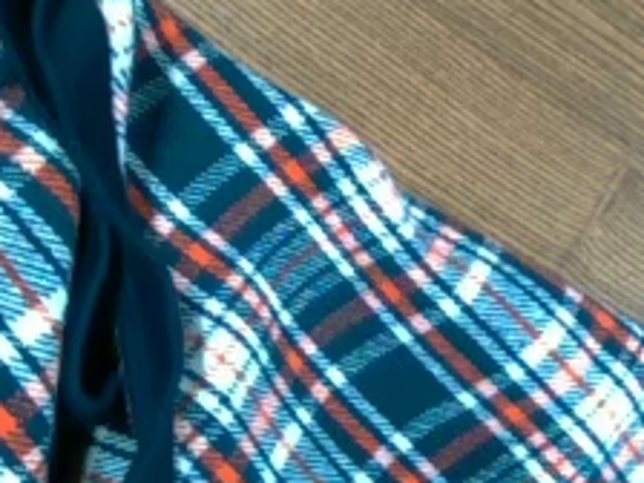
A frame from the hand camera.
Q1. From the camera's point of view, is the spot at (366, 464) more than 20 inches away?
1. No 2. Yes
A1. 1.

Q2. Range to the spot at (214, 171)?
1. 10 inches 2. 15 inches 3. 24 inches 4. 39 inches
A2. 1.

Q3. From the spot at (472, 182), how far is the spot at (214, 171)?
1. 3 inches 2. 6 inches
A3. 1.

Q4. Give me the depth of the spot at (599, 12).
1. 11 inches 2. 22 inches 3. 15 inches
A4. 1.

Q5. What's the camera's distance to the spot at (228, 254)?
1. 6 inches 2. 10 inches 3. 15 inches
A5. 2.

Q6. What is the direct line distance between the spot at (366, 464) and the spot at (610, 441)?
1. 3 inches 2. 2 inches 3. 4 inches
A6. 1.

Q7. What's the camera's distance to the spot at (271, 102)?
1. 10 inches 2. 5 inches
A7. 1.

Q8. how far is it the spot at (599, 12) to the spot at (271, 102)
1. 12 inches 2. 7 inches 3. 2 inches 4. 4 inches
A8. 4.

